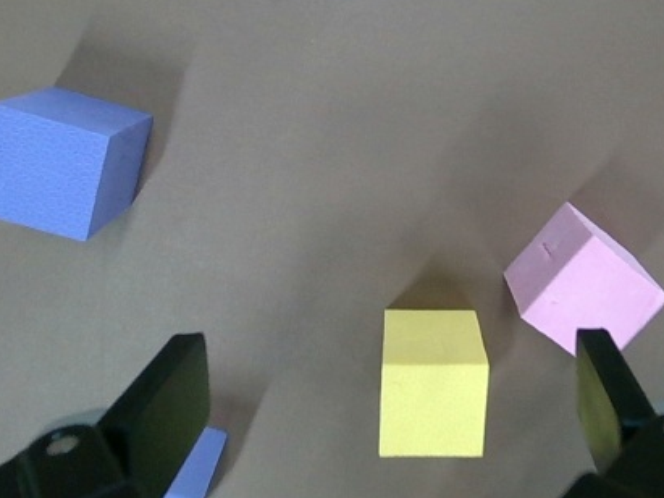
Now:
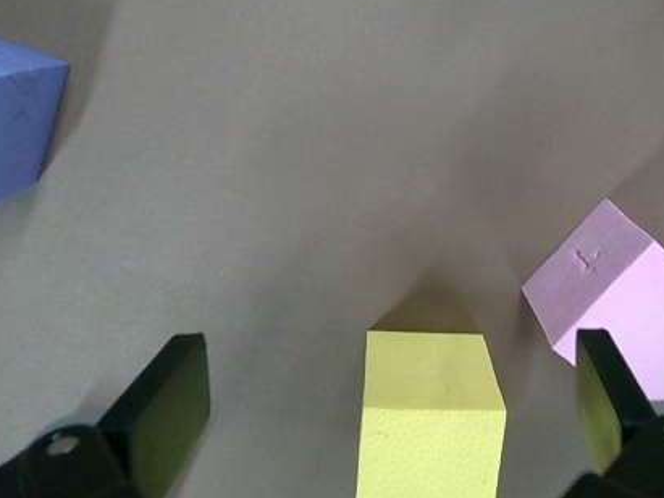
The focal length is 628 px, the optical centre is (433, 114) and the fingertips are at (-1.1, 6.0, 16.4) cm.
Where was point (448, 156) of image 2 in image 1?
[442, 172]
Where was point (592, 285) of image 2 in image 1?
[550, 269]
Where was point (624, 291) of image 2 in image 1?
[573, 273]
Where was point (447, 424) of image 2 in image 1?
[446, 381]
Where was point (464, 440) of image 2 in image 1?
[458, 393]
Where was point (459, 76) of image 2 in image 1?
[448, 112]
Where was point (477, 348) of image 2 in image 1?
[469, 321]
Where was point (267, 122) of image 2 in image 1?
[301, 153]
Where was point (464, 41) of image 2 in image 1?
[450, 85]
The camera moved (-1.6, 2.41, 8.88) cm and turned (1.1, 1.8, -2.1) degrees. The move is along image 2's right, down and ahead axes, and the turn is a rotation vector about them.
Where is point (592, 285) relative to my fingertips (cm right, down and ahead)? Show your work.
Same point in image 1: (550, 269)
Lens distortion: small
With the camera's turn undone = (550, 269) rotated by (-1.1, -1.8, 2.1) degrees = (524, 285)
Shift in x = 524 - 592 = -68 px
Pixels from centre = 524 - 433 = 91 px
Depth = (focal length * move right - pixels from centre * move ahead) / shift = (628 * (-1.6) - 91 * 8.88) / (-68) = (-1004.8 - 808.08) / (-68) = -1812.88 / (-68) = 26.7 cm
Right of the camera = (x - centre x) * depth / focal length = (592 - 433) * 26.7 / 628 = 6.8 cm
Down from the camera = (y - centre y) * depth / focal length = (285 - 114) * 26.7 / 628 = 7.3 cm
Offset = (right, down, depth) - fingertips = (6.8, 7.3, 26.7) - (-1.1, 6.0, 16.4) = (7.9, 1.3, 10.3) cm
Would closing now pinch that exact spot? no
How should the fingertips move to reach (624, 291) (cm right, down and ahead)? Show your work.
Same point in image 1: (573, 273)
Lens distortion: small
With the camera's turn undone = (573, 273) rotated by (-1.1, -1.8, 2.1) degrees = (547, 290)
Shift in x = 547 - 624 = -77 px
Pixels from centre = 547 - 433 = 114 px
Depth = (focal length * move right - pixels from centre * move ahead) / shift = (628 * (-1.6) - 114 * 8.88) / (-77) = (-1004.8 - 1012.32) / (-77) = -2017.12 / (-77) = 26.2 cm
Right of the camera = (x - centre x) * depth / focal length = (624 - 433) * 26.2 / 628 = 8.0 cm
Down from the camera = (y - centre y) * depth / focal length = (291 - 114) * 26.2 / 628 = 7.4 cm
Offset = (right, down, depth) - fingertips = (8.0, 7.4, 26.2) - (-1.1, 6.0, 16.4) = (9.1, 1.4, 9.8) cm
Would closing now pinch that exact spot? no
